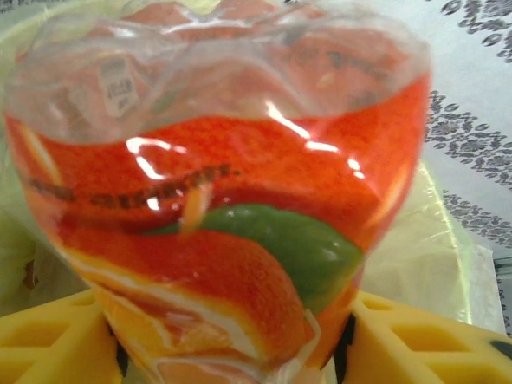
Seen from the wrist camera, the orange fruit label located at column 217, row 228 is offset from the fingertips by 0.1 in to the left.
Measured in the wrist cam image, the orange fruit label located at column 217, row 228's vertical distance from the end effector's aim line is 1.6 in up.
